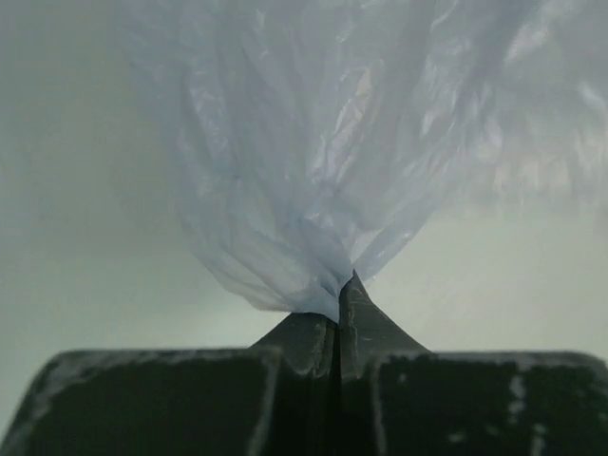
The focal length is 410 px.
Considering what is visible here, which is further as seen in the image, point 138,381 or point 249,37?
point 249,37

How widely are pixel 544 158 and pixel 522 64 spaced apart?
2.11 inches

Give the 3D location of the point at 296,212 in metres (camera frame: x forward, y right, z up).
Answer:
(0.198, -0.003, 0.008)

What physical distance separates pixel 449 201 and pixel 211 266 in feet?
0.430

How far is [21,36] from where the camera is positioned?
7.39 inches

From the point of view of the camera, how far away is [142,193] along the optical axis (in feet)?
0.666

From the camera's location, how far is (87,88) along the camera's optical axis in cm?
19.3

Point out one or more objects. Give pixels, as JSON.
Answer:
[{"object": "film", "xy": [319, 180]}]

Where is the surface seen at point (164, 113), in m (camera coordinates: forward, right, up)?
(0.197, -0.064, 0.053)

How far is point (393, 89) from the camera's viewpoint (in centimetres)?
20.0

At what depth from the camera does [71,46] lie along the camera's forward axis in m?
0.190

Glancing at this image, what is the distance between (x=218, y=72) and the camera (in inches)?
7.67

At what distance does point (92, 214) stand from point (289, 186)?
9.3cm

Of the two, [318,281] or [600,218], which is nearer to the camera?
[318,281]

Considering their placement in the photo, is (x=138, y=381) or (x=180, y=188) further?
(x=180, y=188)

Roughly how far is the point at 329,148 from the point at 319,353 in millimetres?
141

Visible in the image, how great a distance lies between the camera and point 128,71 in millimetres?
194

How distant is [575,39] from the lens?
207mm
